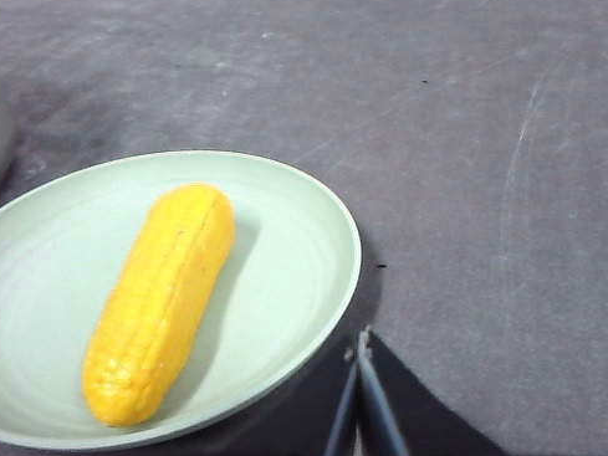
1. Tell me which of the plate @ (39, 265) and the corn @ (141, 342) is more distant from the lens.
plate
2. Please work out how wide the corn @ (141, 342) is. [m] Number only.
0.038
